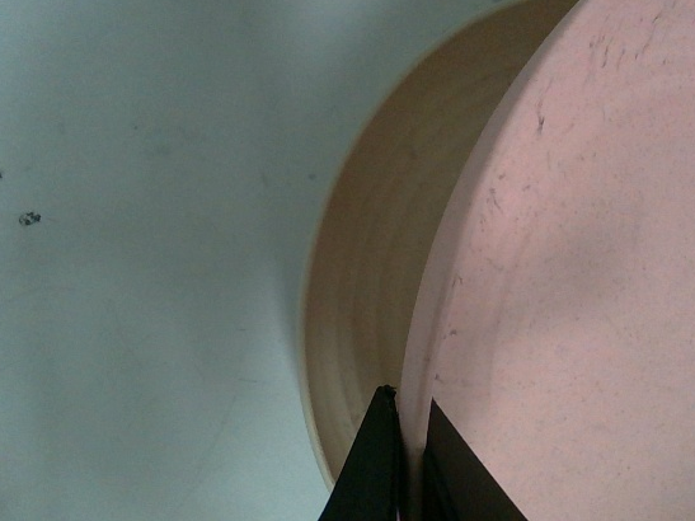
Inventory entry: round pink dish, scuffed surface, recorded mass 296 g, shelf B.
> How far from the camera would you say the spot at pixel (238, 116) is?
7 inches
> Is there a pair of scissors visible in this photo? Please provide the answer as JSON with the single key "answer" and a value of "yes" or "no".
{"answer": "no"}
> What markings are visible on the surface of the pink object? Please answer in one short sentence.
The pink surface bears small dark scuffs and specks.
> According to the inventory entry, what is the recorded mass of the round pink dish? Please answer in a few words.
296 g
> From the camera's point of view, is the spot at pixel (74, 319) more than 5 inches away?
yes
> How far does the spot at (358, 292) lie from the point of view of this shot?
6 inches
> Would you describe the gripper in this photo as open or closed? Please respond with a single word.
Closed
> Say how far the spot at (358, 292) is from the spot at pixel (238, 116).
3 inches
